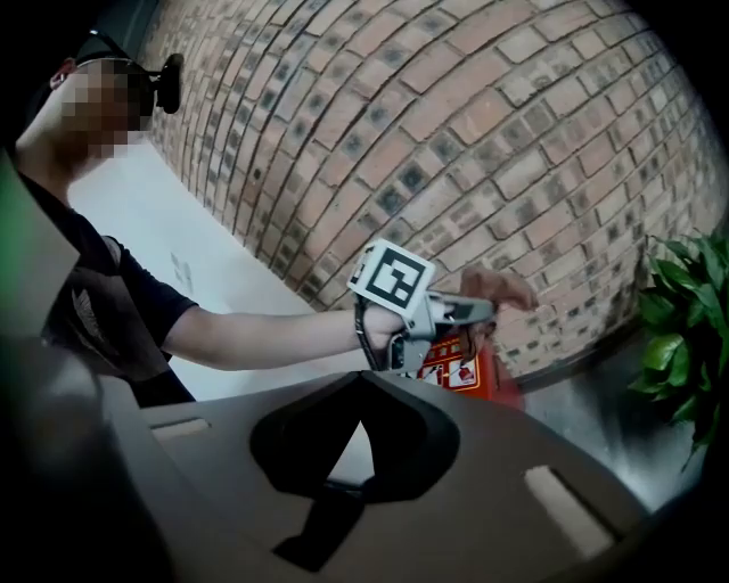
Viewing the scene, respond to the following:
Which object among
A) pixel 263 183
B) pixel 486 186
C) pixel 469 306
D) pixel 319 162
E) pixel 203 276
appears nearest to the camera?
pixel 469 306

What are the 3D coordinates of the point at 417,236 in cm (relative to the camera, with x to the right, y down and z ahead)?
(11.5, -10.9, 34.5)

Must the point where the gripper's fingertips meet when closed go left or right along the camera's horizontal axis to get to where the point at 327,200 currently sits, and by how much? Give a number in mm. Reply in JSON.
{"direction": "left", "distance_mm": 72}

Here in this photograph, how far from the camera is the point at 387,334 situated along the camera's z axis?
211 mm

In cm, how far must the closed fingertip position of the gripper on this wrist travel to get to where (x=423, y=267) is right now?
12.4

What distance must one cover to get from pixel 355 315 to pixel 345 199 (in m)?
0.26

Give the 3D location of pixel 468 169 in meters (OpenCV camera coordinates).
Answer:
(0.187, -0.211, 0.240)

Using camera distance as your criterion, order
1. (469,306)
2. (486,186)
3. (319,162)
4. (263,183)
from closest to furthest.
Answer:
1. (469,306)
2. (486,186)
3. (319,162)
4. (263,183)

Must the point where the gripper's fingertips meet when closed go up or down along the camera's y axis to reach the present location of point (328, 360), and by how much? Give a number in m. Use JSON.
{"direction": "down", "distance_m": 0.190}

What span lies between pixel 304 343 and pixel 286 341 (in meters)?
0.03

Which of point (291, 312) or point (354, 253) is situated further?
point (291, 312)

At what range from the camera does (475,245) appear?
316mm

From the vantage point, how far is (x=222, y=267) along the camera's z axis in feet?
1.52

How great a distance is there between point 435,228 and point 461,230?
0.05 meters

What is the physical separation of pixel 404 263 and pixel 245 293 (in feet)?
1.69

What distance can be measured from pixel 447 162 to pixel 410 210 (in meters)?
0.11

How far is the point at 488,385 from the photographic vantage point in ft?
0.87

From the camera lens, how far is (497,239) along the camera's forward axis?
292 millimetres

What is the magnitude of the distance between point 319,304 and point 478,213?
20.39 inches

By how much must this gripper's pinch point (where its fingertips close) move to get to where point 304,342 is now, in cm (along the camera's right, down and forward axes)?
(-6.9, 1.8, 10.6)

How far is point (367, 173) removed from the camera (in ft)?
0.98

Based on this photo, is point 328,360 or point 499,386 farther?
point 328,360

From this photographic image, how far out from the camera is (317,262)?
0.47 m

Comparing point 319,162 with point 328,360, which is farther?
point 328,360

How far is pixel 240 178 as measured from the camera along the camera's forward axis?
1.222ft

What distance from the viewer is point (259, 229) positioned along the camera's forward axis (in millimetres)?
462

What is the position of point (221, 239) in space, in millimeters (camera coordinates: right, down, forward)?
(-493, -168, 490)
